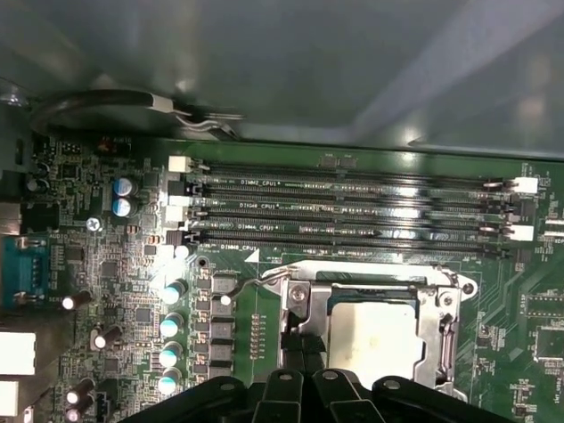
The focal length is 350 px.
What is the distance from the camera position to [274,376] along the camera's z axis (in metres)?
0.112

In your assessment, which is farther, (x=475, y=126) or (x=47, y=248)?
(x=47, y=248)

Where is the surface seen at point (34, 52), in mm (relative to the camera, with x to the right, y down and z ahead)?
(-57, -37, 80)

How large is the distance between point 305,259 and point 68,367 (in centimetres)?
12.3

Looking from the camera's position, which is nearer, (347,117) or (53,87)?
(53,87)

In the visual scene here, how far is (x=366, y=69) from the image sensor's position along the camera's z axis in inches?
3.31

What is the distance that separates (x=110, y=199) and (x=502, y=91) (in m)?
0.155

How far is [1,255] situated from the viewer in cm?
14.8

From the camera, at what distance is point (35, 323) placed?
5.55 inches

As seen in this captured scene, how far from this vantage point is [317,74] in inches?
3.52

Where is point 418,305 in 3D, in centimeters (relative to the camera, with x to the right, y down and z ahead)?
(6.3, 4.4, 16.2)

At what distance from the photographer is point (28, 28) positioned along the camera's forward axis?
0.070m

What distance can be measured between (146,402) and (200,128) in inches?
5.16

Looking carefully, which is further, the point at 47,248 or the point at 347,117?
the point at 47,248

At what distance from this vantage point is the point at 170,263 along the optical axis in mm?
164

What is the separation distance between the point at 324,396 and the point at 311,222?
8.0 centimetres

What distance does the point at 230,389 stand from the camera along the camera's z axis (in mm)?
105

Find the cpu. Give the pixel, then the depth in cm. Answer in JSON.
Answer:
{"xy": [380, 340], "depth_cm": 16.1}
